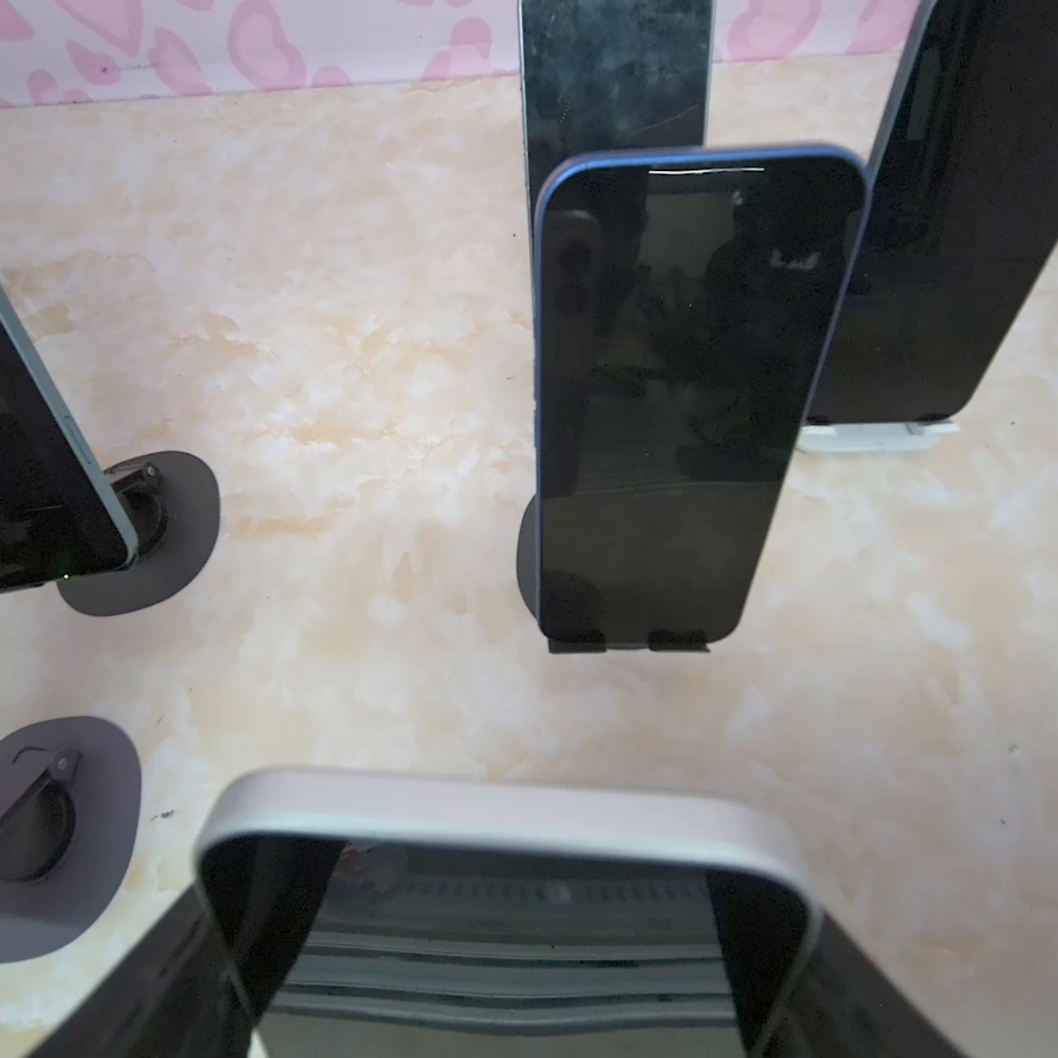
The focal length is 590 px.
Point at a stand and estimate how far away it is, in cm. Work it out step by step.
Location: (167, 487)
Edges: (113, 615), (184, 453)
Apparent span = √((184 − 113)² + (615 − 453)²) = 177 px
Physical span ≈ 8.3 cm
Depth = focal length × physical span ÷ apparent span = 590 × 8.3 ÷ 177 = 27.7 cm
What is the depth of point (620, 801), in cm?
6.4
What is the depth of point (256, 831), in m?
0.06
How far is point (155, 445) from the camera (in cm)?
31.7
